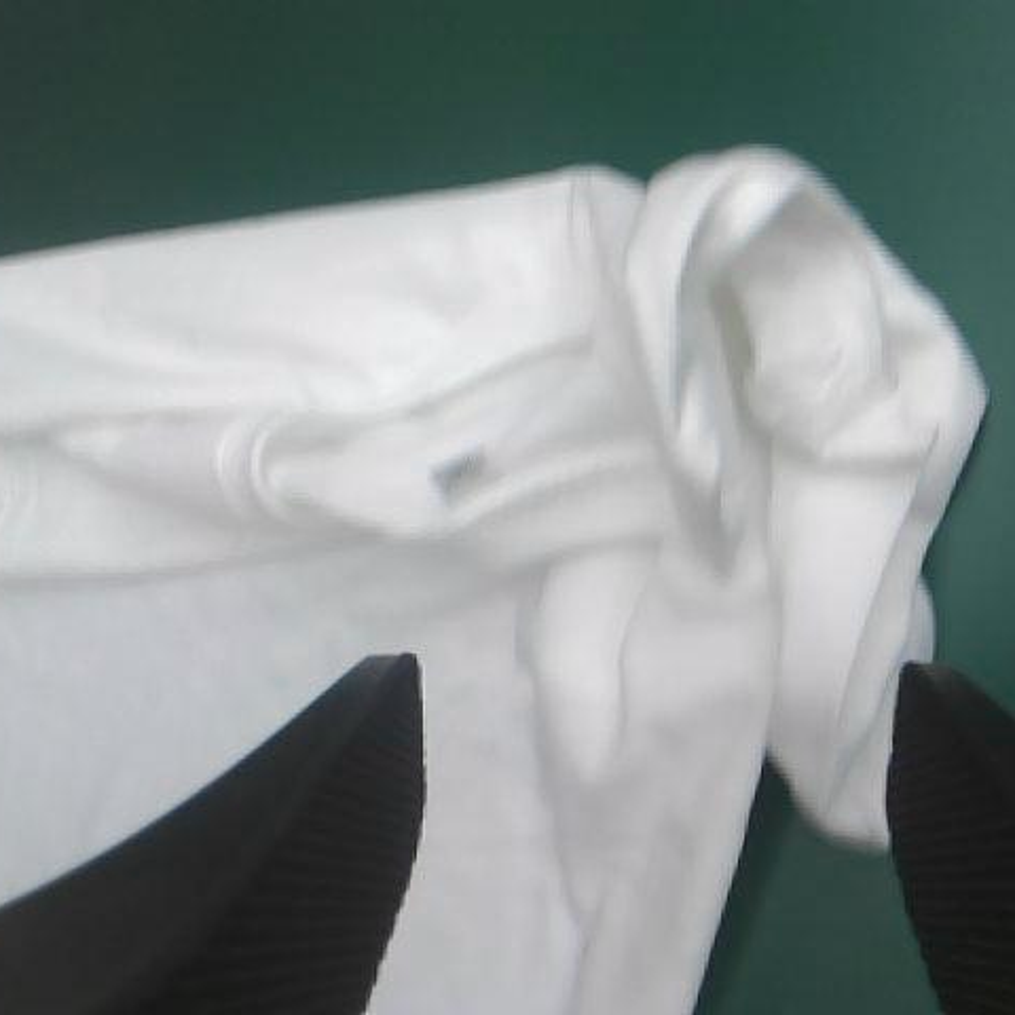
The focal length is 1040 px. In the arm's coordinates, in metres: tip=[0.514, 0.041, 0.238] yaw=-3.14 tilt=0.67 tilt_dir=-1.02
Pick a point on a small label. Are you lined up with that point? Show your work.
Small label: at (459, 472)
Spot straight below the gripper: (858, 703)
Offset right in the picture ≈ -0.116 m
Offset up in the picture ≈ 0.060 m
Picture right, in the arm's axes = (cos(yaw), sin(yaw)) = (cos(-3.14), sin(-3.14)) = (-1.000, -0.002)
Picture up, in the arm's axes = (-sin(yaw), cos(yaw)) = (0.002, -1.000)
Move = offset right · picture right + offset up · picture up = -0.116 · (-1.000, -0.002) + 0.060 · (0.002, -1.000) = (0.116, -0.060) m
New position = tip + move = (0.514, 0.041) + (0.116, -0.060) = (0.630, -0.019) m
Distance to move = √(0.116² + (-0.060)²) = 0.131 m
Lined up (within 0.02 m)? 0.131 ≥ 0.02, so no
